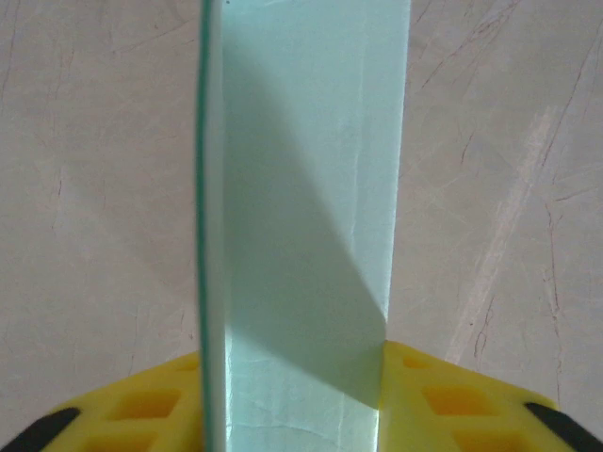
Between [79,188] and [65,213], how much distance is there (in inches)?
0.63

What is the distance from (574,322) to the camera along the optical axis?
0.595 ft

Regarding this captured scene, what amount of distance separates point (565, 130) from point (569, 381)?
12.5cm

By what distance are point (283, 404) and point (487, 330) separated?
142mm

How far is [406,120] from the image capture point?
18.7 cm

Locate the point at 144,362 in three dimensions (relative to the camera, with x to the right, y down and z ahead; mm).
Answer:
(-83, 74, 201)

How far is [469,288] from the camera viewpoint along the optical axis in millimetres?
186

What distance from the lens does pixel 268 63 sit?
76 mm

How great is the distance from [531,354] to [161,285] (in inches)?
7.65

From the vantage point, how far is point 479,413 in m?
0.066

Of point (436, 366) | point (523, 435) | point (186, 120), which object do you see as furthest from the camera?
point (186, 120)

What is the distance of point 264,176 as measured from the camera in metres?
0.079

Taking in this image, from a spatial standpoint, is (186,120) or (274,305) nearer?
(274,305)

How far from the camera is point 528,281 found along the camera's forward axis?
18.3 cm

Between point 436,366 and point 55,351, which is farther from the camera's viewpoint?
point 55,351

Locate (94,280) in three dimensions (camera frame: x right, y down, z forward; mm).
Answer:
(-111, 29, 203)

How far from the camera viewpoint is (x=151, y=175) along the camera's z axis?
199 mm
